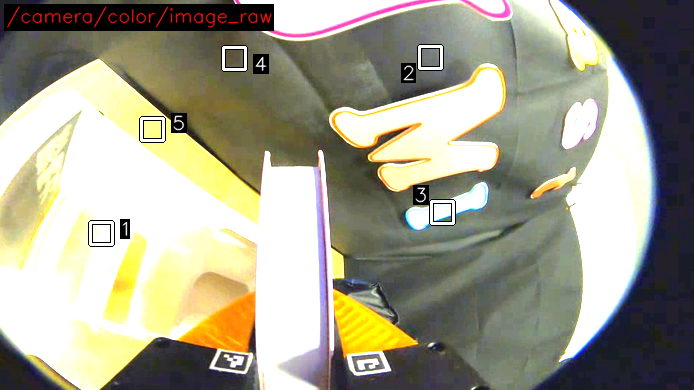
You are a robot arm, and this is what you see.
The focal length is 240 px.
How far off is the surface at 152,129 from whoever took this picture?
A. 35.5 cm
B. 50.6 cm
A
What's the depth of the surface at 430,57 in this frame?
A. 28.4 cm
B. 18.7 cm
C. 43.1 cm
A
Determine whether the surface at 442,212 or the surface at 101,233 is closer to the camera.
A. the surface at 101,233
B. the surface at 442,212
A
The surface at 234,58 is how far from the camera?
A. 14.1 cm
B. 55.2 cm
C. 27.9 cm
C
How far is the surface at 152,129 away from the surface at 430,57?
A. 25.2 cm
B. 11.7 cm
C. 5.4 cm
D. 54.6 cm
D
